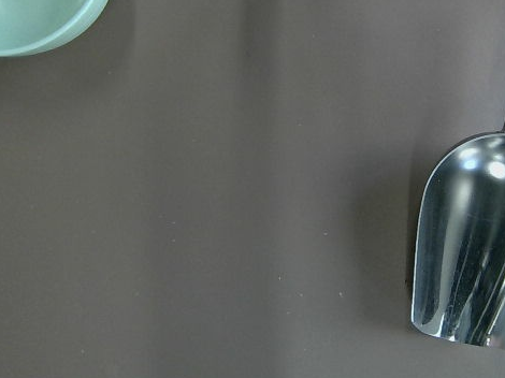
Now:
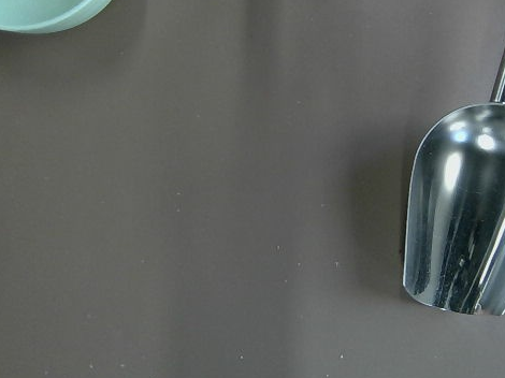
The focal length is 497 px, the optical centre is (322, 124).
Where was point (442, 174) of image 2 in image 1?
[451, 202]
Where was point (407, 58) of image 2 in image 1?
[414, 78]
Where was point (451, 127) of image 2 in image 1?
[462, 153]
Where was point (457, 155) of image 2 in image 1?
[466, 182]
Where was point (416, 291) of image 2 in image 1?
[423, 322]
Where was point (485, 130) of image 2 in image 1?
[496, 157]
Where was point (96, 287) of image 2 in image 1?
[89, 321]
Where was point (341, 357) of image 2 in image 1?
out of view
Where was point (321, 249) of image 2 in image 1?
[325, 280]
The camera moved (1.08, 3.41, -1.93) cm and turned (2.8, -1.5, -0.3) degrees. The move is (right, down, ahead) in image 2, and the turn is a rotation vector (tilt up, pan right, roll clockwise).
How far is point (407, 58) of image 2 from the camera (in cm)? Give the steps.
Same point in image 1: (414, 78)
Lens distortion: small
Without the rotation = (414, 78) rotated by (-2.8, 1.5, 0.3) degrees = (427, 103)
Parallax in y = 103 - 58 = 45 px
Pixels from centre = 103 - 124 = -21 px
Depth = (focal length * move down - pixels from centre * move ahead) / parallax = (497 * 3.41 - (-21) * (-1.93)) / 45 = (1694.77 - 40.53) / 45 = 1654.24 / 45 = 36.8 cm
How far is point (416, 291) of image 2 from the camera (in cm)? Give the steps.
Same point in image 1: (423, 322)
Lens distortion: small
Without the rotation = (423, 322) rotated by (-2.8, 1.5, 0.3) degrees = (438, 353)
Parallax in y = 353 - 291 = 62 px
Pixels from centre = 353 - 124 = 229 px
Depth = (focal length * move down - pixels from centre * move ahead) / parallax = (497 * 3.41 - 229 * (-1.93)) / 62 = (1694.77 - (-441.97)) / 62 = 2136.74 / 62 = 34.5 cm
